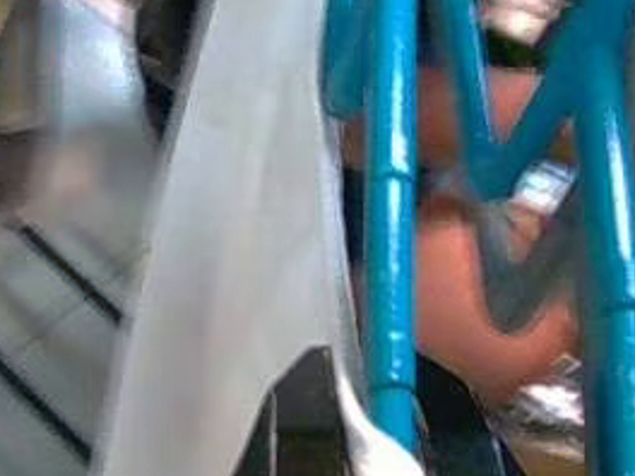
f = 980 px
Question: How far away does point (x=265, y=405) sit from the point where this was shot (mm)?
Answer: Somewhere near 82 millimetres.

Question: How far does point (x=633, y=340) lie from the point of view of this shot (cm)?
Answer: Point (x=633, y=340) sits about 8.1 centimetres away.

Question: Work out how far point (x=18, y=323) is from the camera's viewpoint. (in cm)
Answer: I'd say 103.3 centimetres.

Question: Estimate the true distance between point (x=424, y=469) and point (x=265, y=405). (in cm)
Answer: I get 1.4 centimetres.

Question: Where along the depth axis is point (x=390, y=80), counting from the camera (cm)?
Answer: Point (x=390, y=80) sits about 10.5 centimetres away.

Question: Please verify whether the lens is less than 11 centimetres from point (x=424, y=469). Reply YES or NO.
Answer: YES

